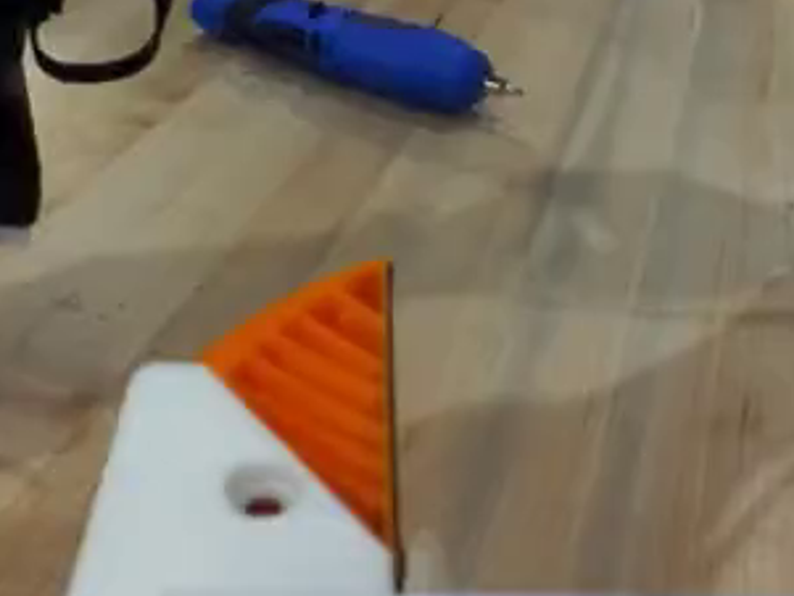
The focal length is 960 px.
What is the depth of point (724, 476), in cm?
37.4
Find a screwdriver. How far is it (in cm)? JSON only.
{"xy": [402, 61], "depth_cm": 56.7}
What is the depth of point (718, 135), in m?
0.591
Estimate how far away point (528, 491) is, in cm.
36.1
